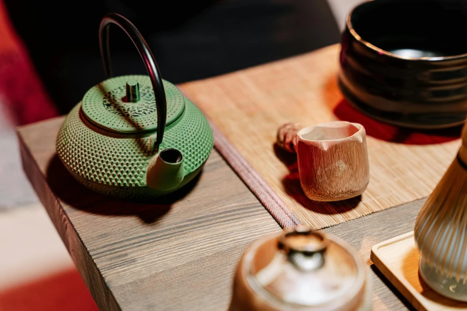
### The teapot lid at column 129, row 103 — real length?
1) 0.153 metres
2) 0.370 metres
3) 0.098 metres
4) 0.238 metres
3) 0.098 metres

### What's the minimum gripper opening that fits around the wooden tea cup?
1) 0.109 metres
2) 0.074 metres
2) 0.074 metres

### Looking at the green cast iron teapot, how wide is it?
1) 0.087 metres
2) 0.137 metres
2) 0.137 metres

